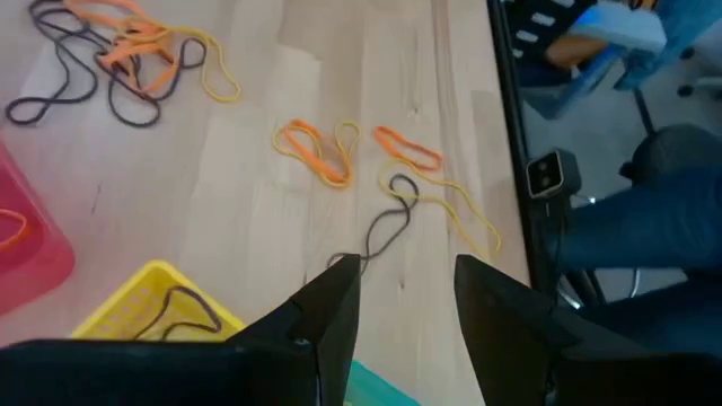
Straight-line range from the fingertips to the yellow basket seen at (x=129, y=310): 19.9 centimetres.
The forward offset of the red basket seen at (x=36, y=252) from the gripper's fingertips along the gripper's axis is 12.9 centimetres.
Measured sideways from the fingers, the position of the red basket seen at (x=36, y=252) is 24.0 centimetres left.
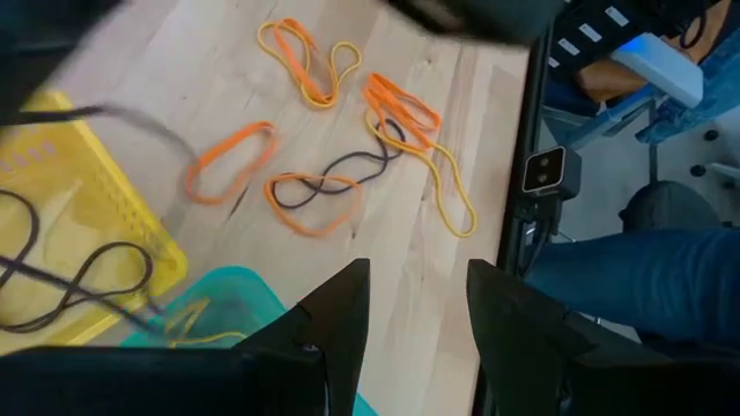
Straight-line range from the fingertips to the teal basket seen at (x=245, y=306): 17.0 centimetres.
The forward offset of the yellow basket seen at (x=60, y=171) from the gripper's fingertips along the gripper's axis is 11.3 centimetres.
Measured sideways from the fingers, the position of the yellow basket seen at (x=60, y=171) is 19.2 centimetres left.
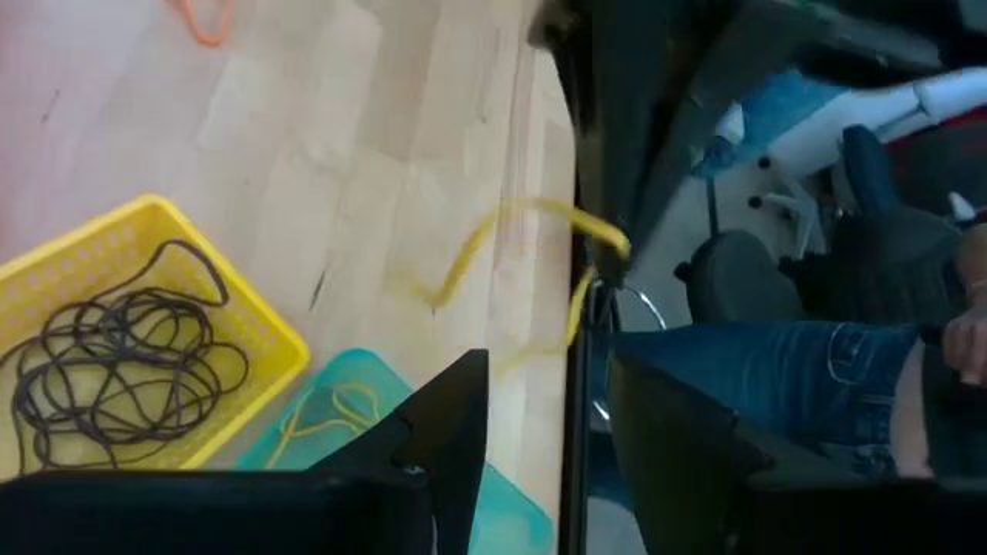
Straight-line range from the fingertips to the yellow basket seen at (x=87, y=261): 24.3 centimetres.
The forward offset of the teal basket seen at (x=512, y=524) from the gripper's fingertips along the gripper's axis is 16.9 centimetres.
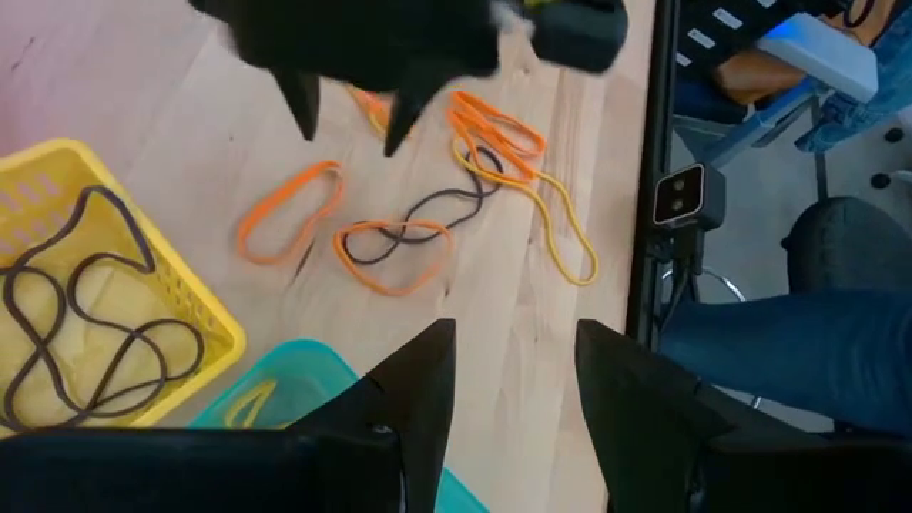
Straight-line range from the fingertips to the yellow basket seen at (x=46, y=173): 19.9 centimetres.
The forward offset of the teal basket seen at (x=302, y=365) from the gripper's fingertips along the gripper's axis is 9.1 centimetres.
